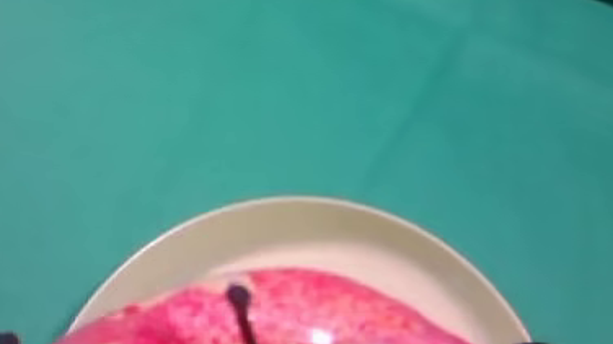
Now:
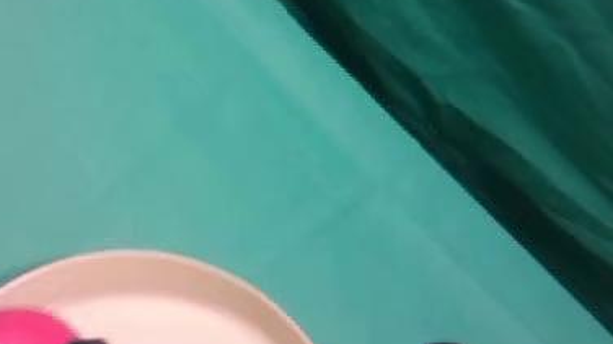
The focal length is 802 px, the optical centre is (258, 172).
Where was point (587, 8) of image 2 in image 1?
out of view
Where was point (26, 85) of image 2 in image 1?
out of view
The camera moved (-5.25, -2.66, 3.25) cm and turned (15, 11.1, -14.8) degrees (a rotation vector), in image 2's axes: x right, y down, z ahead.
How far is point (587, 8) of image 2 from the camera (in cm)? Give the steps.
In image 1: out of view, so can't triangulate
Estimated depth ≈ 37.0 cm
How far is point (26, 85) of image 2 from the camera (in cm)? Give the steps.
In image 1: out of view, so can't triangulate
Estimated depth ≈ 37.4 cm
